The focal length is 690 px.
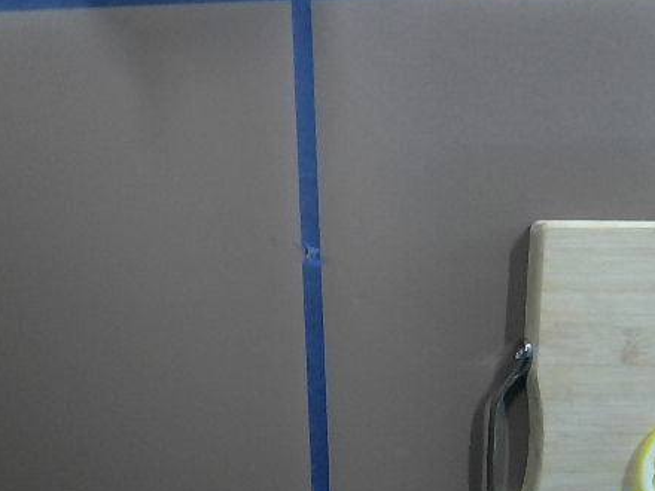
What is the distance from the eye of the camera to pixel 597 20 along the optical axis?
366mm

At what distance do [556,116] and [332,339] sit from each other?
165 millimetres

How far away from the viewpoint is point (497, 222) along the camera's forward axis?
0.372 m

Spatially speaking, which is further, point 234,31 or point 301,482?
point 301,482

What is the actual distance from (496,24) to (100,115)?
208mm

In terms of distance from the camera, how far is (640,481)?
367 millimetres

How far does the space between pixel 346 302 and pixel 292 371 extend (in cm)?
4.7

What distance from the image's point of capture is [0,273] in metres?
0.354

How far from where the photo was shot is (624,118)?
0.372 m

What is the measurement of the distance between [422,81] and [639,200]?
131mm

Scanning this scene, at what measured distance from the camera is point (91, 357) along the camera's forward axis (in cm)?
36.2

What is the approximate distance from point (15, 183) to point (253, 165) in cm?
12.4

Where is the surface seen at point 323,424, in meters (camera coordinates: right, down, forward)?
(-0.002, 0.097, 0.375)

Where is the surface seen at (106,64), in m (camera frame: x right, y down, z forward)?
(-0.113, -0.093, 0.349)

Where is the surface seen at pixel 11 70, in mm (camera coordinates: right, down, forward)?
(-162, -90, 345)

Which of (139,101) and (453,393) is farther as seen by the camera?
(453,393)

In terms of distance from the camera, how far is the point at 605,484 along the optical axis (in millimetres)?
373

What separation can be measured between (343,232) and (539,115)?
0.388 feet

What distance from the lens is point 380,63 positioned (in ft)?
1.179

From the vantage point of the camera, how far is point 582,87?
0.368 m
